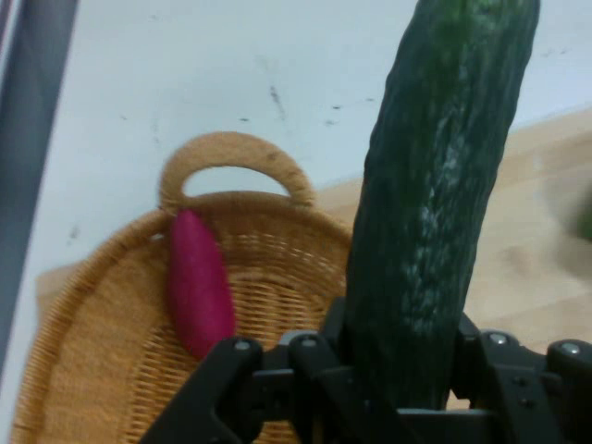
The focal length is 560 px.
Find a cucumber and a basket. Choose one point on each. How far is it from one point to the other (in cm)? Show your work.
Cucumber: pixel (447, 113), depth ~ 12.8 cm
Basket: pixel (107, 364), depth ~ 42.2 cm
Offset in the image plane ~ 22.0 cm
Depth offset = 42.2 - 12.8 = 29.4 cm
Straight-line distance = sqrt(offset in the image plane**2 + depth offset**2) = sqrt(22.0**2 + 29.4**2) = 36.7 cm
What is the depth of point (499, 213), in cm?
43.8
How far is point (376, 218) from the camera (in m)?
0.138
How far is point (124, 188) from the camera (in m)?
0.499
